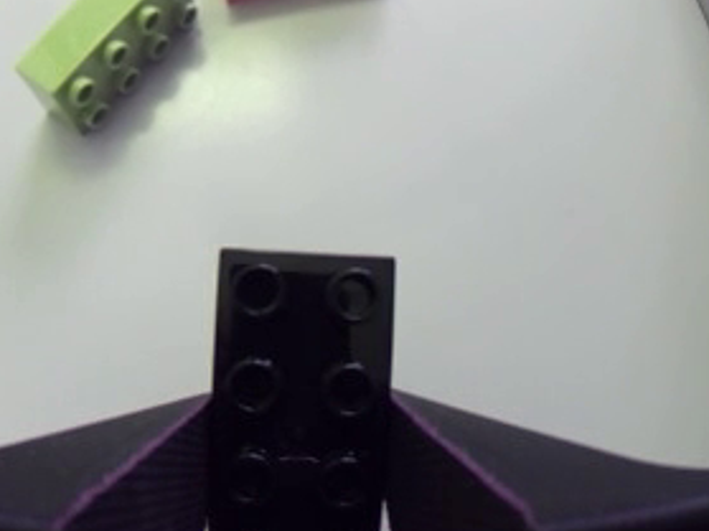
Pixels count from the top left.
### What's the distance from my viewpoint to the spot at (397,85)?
19.5 cm.

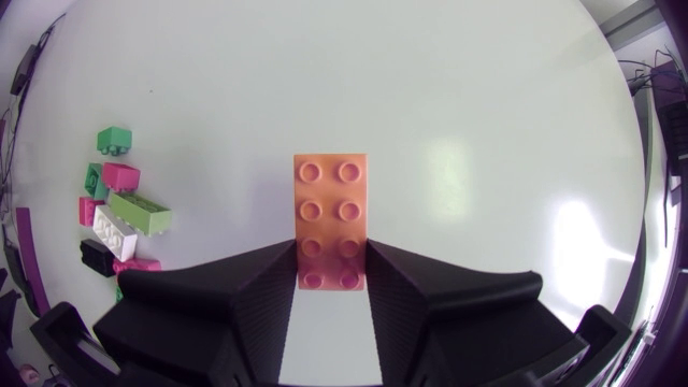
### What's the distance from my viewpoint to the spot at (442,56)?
19.2 cm.

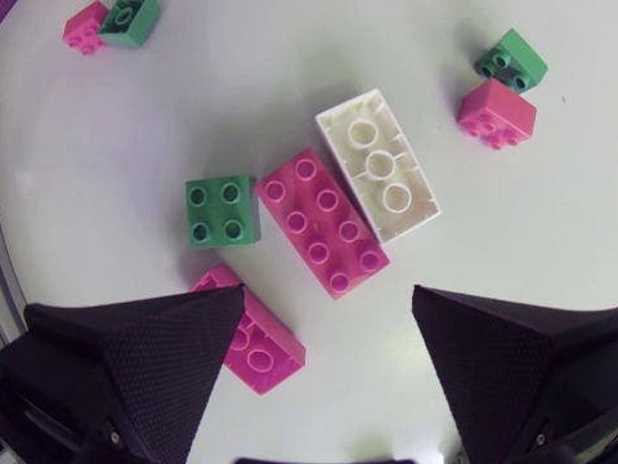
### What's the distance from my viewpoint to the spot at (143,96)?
14.2 cm.

